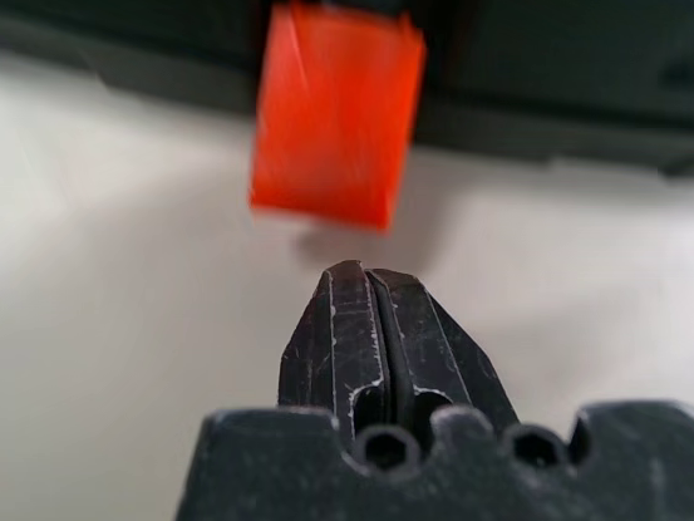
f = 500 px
Depth of point (368, 367) from the viewer (cm)?
6.4
Estimate how far point (487, 54) lies from point (182, 126) in the physical scene. Give it in cm.
7.1
Depth reading at point (182, 126) (cm)?
12.0
From the camera's point of view, is point (156, 129) more than 9.1cm away?
Yep.
Tell me how far into the scene point (664, 93) sits, measured from the camera. Give it in cm.
9.9
Length of the straight line joining point (368, 367) and point (664, 93) (cm)?
8.3
